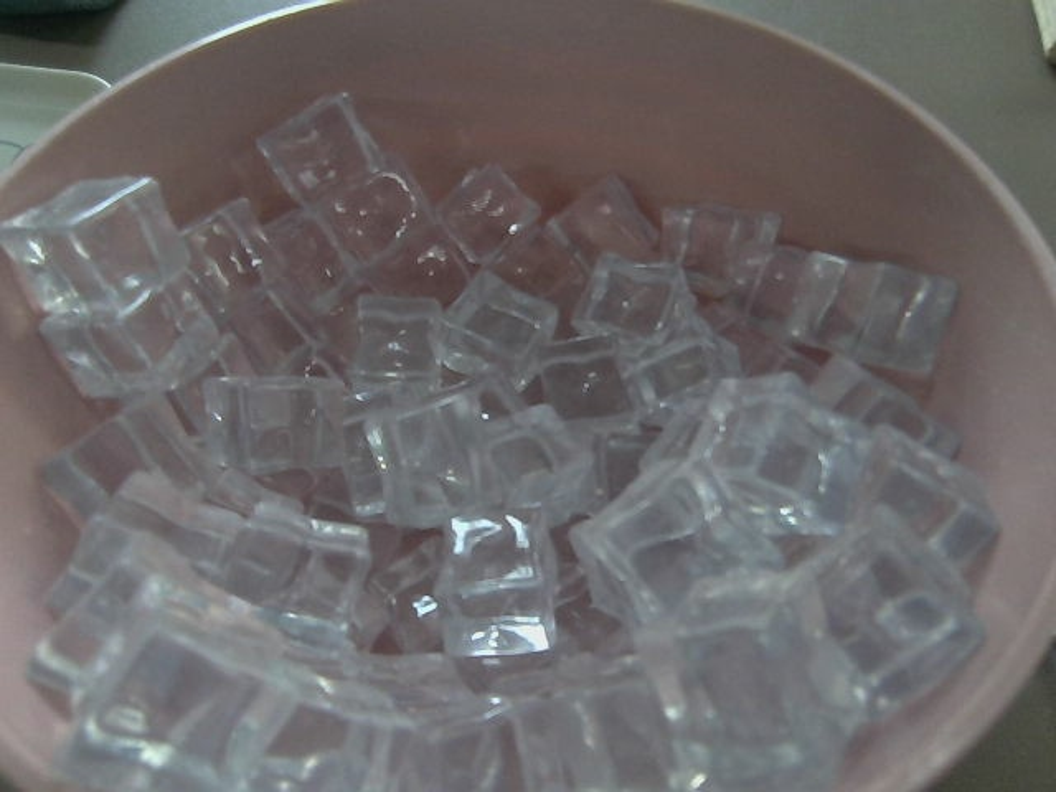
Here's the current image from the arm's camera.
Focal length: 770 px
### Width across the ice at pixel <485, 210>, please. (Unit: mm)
About 25 mm

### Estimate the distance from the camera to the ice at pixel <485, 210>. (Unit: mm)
About 232 mm

